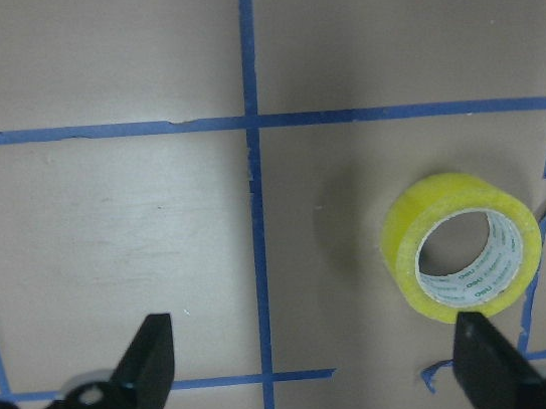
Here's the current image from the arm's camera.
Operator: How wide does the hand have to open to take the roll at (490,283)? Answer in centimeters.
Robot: 12.0 cm
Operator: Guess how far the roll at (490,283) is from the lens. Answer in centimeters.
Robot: 37.6 cm
